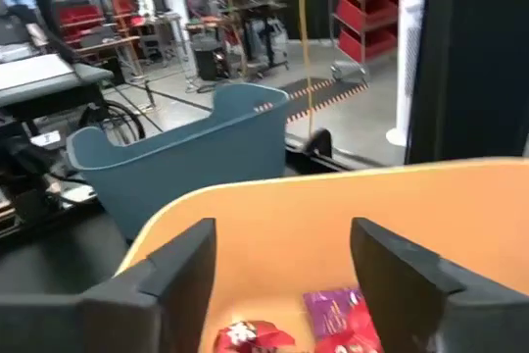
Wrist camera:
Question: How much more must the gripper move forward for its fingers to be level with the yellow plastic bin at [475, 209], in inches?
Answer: 4 inches ahead.

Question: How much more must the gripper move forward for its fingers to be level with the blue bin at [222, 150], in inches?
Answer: 11 inches ahead.

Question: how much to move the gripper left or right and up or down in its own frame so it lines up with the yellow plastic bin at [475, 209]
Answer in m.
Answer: Shift 0.15 meters to the right and 0.04 meters down.

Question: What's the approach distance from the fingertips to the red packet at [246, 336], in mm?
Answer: The red packet at [246, 336]: 65 millimeters.

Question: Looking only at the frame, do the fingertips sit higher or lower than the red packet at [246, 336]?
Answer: In the frame, the fingertips appear higher than the red packet at [246, 336].

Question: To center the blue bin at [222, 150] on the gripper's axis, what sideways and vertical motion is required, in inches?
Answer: To center the blue bin at [222, 150] on the tool axis, the gripper moves 2 inches to the left and 2 inches down.

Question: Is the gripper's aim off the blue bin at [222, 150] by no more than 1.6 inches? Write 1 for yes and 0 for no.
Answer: 0

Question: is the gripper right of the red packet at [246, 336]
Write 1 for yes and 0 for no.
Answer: 1

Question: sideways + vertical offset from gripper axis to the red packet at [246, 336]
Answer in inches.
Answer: To line the gripper up with the red packet at [246, 336] in its own frame, it should move 1 inch to the left and 5 inches down.

